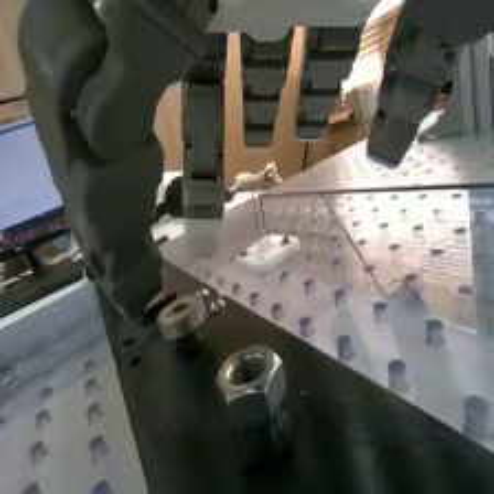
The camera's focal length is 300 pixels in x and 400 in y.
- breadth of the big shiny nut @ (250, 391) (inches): 0.7
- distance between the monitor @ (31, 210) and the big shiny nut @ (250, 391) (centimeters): 99.2
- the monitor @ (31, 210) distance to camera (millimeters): 850
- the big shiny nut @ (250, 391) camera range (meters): 0.082
